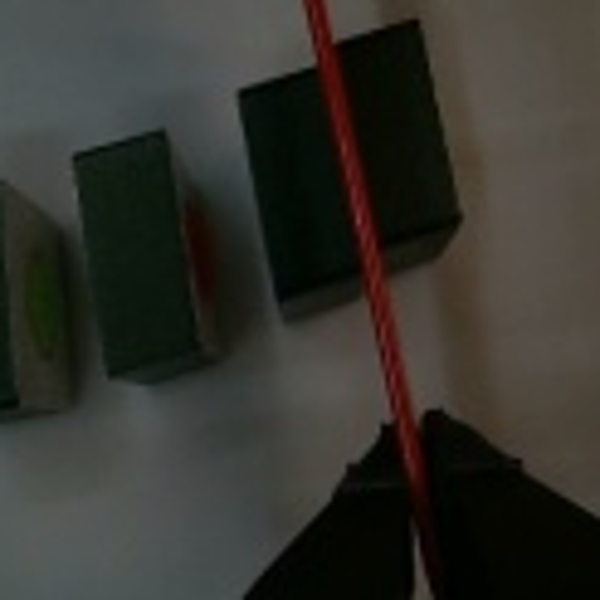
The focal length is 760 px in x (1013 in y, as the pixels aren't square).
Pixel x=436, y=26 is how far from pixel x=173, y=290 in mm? 86 mm
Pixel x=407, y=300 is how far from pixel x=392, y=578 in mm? 102 mm
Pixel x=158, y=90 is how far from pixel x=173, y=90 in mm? 3 mm
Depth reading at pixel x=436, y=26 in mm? 189 mm
